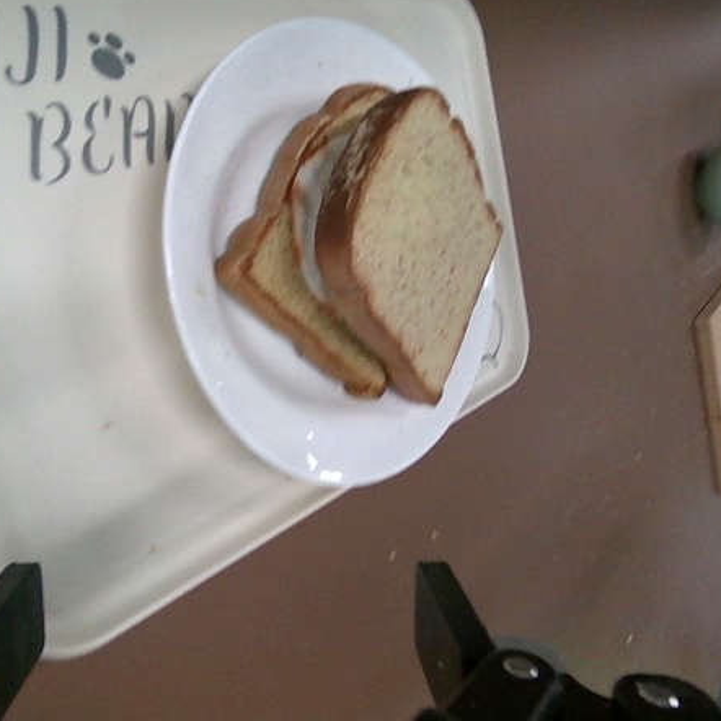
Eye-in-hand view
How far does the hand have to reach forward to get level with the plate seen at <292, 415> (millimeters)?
143 millimeters.
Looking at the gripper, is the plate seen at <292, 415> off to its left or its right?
Right.
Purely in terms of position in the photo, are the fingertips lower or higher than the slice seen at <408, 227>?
Lower.
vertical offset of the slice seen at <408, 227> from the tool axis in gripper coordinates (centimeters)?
Up 10.0 centimeters.
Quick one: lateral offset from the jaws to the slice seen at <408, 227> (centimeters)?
Right 7.0 centimeters.
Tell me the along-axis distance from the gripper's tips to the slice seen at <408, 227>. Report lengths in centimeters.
12.0 centimeters.
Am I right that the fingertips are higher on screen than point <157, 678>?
Yes.
